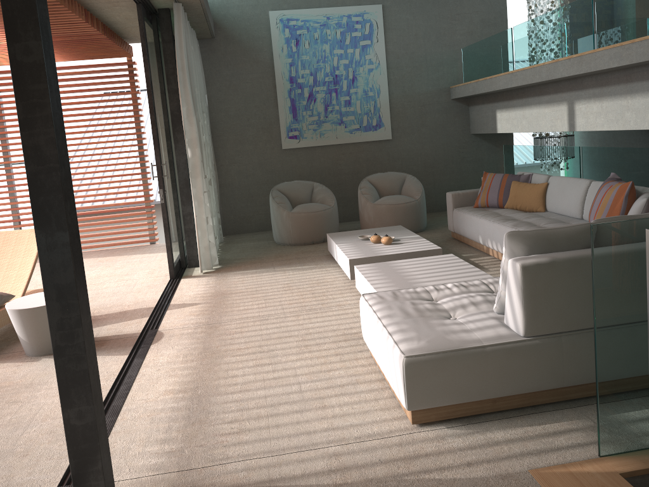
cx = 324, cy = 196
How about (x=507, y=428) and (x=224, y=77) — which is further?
(x=224, y=77)

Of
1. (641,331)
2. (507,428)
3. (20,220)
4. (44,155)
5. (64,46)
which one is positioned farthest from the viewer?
(20,220)

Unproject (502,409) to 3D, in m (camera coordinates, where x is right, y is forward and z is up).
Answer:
(0.87, 2.73, -1.04)

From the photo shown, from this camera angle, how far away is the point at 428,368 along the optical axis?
260cm

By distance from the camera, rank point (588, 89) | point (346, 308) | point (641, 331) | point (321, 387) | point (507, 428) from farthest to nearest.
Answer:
point (588, 89)
point (346, 308)
point (321, 387)
point (507, 428)
point (641, 331)

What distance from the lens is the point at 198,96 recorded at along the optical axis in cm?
712

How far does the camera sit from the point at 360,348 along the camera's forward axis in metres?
3.70

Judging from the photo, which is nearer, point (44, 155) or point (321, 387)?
point (44, 155)

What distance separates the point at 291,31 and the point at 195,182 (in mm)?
3344

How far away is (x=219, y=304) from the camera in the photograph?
4.97 m

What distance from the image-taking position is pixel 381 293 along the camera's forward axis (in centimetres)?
350

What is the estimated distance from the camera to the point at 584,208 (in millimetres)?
5253

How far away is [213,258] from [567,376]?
444 cm

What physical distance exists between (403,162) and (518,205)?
116 inches

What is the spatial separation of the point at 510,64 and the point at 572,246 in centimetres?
501

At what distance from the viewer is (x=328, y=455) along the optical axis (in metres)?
2.51

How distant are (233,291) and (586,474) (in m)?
3.69

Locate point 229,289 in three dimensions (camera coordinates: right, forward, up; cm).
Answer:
(-93, 545, -91)

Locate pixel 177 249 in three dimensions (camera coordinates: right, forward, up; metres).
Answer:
(-1.74, 6.62, -0.63)

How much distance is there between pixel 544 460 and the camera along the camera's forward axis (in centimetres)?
233

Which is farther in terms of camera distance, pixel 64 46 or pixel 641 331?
pixel 64 46

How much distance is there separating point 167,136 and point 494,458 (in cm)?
506

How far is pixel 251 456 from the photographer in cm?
255
